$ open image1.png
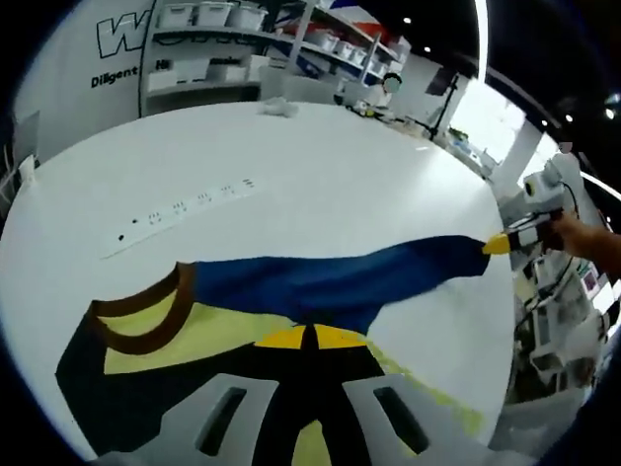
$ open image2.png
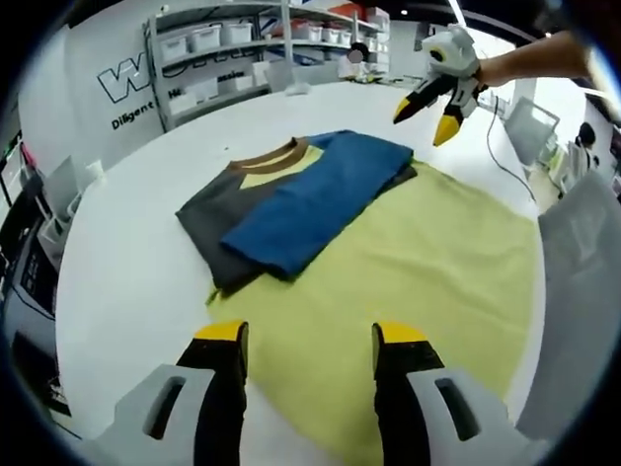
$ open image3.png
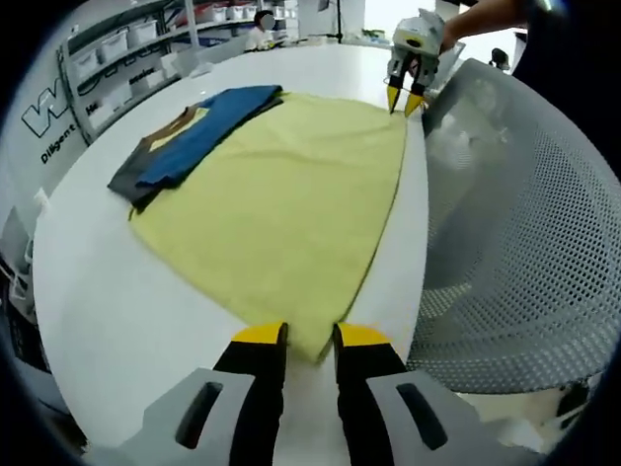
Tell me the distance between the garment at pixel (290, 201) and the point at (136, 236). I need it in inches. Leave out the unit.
6.8
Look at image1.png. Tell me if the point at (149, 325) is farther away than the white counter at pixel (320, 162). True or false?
False.
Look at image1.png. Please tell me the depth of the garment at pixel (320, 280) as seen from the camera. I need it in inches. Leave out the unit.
9.4
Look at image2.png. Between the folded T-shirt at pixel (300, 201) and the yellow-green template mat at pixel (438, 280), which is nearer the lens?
yellow-green template mat
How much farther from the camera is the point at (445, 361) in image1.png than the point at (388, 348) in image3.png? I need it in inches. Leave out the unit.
4.5
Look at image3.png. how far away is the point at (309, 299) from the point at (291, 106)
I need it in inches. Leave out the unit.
12.5
